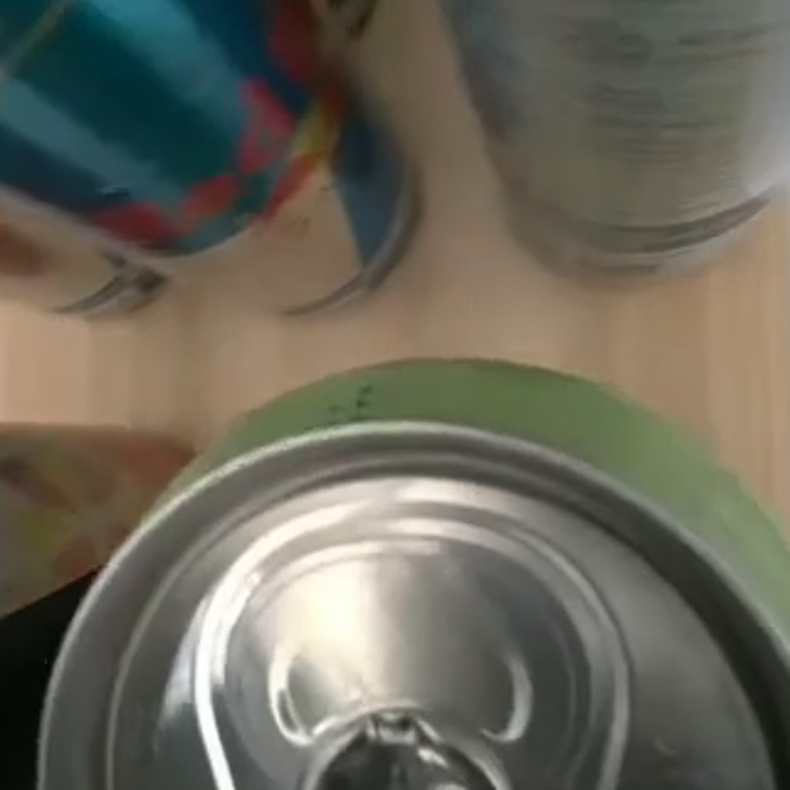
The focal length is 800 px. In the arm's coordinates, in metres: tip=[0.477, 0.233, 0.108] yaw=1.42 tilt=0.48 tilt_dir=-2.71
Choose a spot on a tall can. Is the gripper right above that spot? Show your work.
Tall can: at (453, 650)
Spot straight below the gripper: (444, 584)
Offset right in the image ≈ 0.009 m
Offset up in the image ≈ 0.000 m
Image right, in the arm's axes = (cos(yaw), sin(yaw)) = (cos(1.42), sin(1.42)) = (0.150, 0.989)
Image up, in the arm's axes = (-sin(yaw), cos(yaw)) = (-0.989, 0.150)
Move = offset right × image right + offset up × image up = 0.009 × (0.150, 0.989) + 0.000 × (-0.989, 0.150) = (0.001, 0.009) m
Target = tip + move = (0.477, 0.233) + (0.001, 0.009) = (0.478, 0.242) m
Length of the move = √(0.001² + 0.009²) = 0.009 m
Lined up (within 0.02 m)? 0.009 < 0.02, so yes
